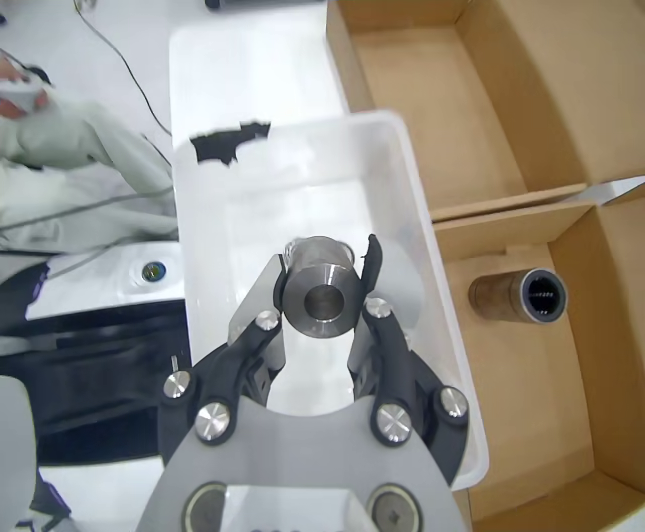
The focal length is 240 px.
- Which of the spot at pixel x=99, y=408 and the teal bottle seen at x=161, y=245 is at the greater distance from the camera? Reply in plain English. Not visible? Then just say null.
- null
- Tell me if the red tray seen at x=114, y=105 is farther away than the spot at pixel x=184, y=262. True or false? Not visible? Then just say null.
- null
- How far from the camera would you say the spot at pixel x=108, y=175 is in inches? Reply in plain English.
- The camera is separated from the spot at pixel x=108, y=175 by 34.8 inches.
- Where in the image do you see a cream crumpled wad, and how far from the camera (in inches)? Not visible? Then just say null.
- null
- How far off is the spot at pixel x=240, y=267 from the spot at pixel x=545, y=408 in inches? Reply in plain English.
- A straight line from the spot at pixel x=545, y=408 to the spot at pixel x=240, y=267 would be 15.0 inches long.
- Next: the silver metal sleeve seen at x=318, y=296 or the spot at pixel x=137, y=447, which is closer to the camera? Reply in plain English. Not visible? Then just say null.
- The silver metal sleeve seen at x=318, y=296 and the spot at pixel x=137, y=447 differ in depth, and the closer of them is the silver metal sleeve seen at x=318, y=296.
